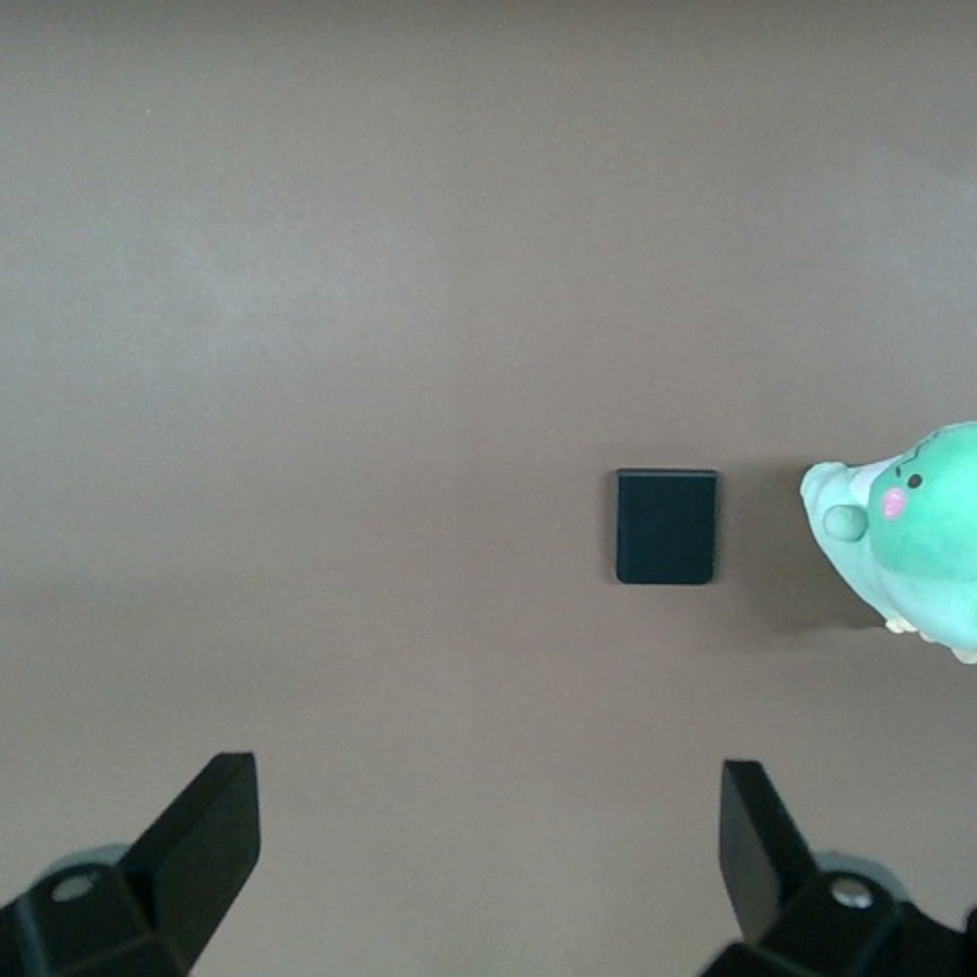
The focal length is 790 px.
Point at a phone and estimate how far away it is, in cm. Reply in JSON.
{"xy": [668, 526], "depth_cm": 57.5}
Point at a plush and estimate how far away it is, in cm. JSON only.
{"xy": [951, 534], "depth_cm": 40.2}
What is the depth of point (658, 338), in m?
0.567
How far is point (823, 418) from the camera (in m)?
0.568
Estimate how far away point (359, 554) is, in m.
0.600
